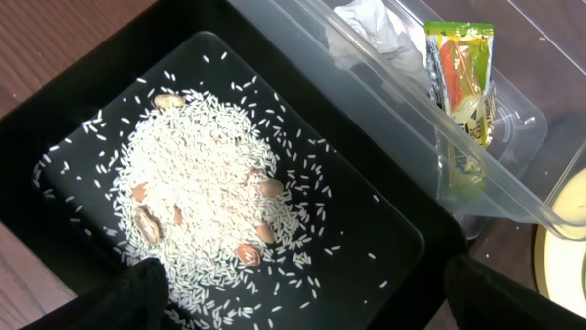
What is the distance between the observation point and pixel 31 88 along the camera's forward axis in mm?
232

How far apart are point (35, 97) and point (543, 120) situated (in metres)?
0.38

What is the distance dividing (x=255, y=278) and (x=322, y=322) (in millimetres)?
58

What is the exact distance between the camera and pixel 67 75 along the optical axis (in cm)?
19.8

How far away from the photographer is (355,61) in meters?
0.17

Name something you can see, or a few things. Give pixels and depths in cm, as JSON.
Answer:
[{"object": "rice", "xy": [199, 196], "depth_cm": 22.6}, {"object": "black tub", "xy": [400, 228], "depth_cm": 24.6}]

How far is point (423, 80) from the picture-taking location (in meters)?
0.24

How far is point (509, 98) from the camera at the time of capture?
10.93 inches

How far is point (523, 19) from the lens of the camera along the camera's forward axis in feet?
0.98

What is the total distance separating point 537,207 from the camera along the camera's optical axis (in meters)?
0.15

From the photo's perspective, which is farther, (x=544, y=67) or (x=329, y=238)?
(x=544, y=67)

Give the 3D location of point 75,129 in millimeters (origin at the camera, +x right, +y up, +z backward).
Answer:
(-152, 25, -228)

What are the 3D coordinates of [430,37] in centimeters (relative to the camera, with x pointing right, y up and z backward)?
(10.4, 9.7, -23.6)

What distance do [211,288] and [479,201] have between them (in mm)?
186

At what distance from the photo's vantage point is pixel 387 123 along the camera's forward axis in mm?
192

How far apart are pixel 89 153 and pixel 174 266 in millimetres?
98

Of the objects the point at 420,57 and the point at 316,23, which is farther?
the point at 420,57

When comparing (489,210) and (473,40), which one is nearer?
(489,210)
